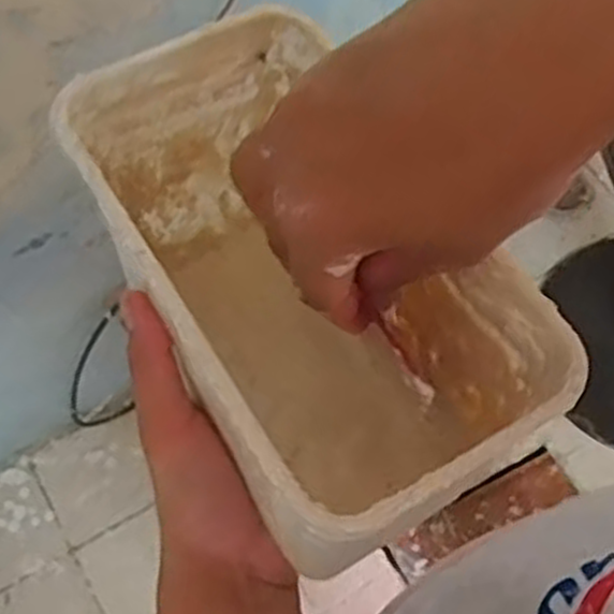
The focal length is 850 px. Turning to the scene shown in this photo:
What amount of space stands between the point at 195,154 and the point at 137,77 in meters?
0.052

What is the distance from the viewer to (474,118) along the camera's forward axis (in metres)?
0.225

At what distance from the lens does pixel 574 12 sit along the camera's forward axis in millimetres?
210

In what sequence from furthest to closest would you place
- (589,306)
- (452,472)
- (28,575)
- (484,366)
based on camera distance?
(589,306) > (28,575) > (484,366) > (452,472)

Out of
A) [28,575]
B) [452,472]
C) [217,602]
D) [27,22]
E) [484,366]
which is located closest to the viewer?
[452,472]

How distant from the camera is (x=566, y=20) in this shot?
212 millimetres

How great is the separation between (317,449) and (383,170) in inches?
6.95

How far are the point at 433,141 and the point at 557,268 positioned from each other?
138.7 centimetres

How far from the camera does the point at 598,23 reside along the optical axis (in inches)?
8.28

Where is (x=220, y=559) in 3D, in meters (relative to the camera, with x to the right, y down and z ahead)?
(-0.037, 0.110, 0.369)

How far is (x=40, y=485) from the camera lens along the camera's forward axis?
146.4 centimetres

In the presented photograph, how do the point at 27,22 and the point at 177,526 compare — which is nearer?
the point at 177,526

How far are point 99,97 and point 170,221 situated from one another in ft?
0.285

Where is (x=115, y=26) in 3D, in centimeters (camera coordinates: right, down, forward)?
(-17.9, -26.2, 81.4)

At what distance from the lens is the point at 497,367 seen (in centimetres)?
31.5

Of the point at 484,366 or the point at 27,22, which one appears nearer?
the point at 484,366

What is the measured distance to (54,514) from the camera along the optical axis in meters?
1.441

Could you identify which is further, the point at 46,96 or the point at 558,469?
the point at 558,469

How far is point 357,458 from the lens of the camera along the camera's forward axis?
37.0 centimetres

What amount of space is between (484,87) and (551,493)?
132.8cm

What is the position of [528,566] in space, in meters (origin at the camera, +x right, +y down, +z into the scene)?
(0.098, 0.114, 0.371)

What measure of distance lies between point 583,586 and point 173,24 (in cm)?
68.7

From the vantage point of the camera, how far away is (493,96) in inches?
8.74
